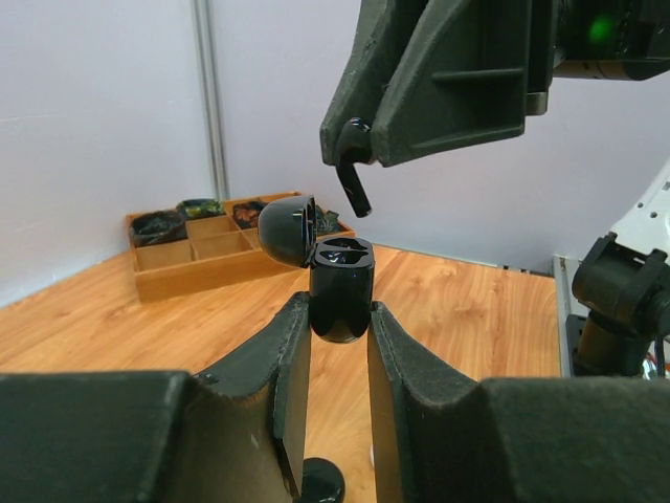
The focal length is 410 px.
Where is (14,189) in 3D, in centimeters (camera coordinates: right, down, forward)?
(-46.6, -9.4, 57.5)

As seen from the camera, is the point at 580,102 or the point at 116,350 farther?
the point at 580,102

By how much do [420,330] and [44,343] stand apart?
0.466 metres

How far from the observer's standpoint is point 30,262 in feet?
2.016

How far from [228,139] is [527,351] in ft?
2.446

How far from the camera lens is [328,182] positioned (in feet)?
2.836

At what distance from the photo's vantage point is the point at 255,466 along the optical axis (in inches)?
2.37

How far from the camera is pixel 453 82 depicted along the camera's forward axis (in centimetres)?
14.1

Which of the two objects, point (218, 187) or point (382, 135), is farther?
point (218, 187)

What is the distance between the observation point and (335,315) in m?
0.125

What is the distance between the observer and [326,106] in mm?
799

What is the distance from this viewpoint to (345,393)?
16.86 inches

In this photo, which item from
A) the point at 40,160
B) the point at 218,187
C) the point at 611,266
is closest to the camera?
the point at 611,266

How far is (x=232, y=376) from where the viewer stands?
0.075 m

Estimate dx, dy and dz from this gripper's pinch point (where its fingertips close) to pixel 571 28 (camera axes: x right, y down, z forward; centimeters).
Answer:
(13.1, -14.7, 8.1)

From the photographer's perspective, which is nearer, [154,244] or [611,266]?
[611,266]

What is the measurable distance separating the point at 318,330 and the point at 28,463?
102 millimetres

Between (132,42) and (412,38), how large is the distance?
74.5 centimetres

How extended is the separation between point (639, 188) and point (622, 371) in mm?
363

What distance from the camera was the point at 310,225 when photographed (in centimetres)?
13.0

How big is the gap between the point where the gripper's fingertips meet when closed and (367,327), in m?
0.020

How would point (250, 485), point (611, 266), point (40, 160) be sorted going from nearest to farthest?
point (250, 485), point (611, 266), point (40, 160)

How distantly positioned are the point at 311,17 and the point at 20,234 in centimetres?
59.9

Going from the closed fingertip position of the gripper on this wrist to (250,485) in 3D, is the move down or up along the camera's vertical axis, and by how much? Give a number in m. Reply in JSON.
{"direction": "down", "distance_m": 0.016}

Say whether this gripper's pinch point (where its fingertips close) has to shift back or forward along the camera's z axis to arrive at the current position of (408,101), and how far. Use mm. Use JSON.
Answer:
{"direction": "back", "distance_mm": 24}

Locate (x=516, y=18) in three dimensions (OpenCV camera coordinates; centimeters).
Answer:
(6.5, -8.8, 15.0)

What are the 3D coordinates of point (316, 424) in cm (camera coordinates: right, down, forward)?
(-2.4, 16.3, 39.3)
